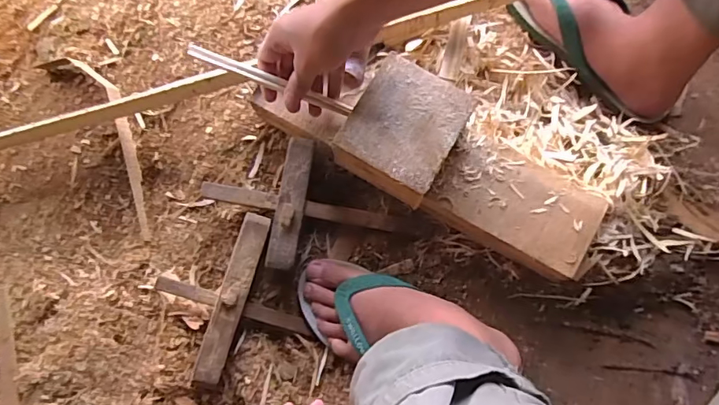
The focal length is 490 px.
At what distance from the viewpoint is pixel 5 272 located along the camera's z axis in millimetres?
595

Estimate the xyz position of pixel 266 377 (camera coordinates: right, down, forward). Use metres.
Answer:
(-0.105, 0.197, 0.552)

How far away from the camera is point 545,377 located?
0.561 m

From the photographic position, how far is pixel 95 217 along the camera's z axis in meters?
0.605

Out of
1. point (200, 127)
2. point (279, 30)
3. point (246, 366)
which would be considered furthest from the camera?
point (200, 127)

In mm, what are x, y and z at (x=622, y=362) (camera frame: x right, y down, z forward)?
(299, 181, 562)

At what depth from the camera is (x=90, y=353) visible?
55.2cm

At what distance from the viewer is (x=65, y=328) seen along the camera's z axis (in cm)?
56.1

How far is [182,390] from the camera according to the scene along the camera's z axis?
0.545 metres

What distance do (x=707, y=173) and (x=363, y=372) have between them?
1.599 ft

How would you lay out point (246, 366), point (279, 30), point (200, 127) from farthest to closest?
point (200, 127), point (246, 366), point (279, 30)

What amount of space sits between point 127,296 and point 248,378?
0.568ft

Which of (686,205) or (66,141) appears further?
(66,141)

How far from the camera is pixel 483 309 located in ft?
1.913

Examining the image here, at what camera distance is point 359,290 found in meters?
0.537

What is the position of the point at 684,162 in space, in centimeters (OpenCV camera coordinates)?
(39.5, -4.8, 60.2)

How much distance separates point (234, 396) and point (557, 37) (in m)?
0.570

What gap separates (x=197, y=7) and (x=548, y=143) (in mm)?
475

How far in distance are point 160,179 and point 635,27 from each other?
0.571m

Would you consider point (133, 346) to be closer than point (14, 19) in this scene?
Yes

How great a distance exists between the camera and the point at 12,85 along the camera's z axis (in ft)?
2.090

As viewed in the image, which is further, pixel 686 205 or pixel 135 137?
pixel 135 137

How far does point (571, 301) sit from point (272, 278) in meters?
0.346
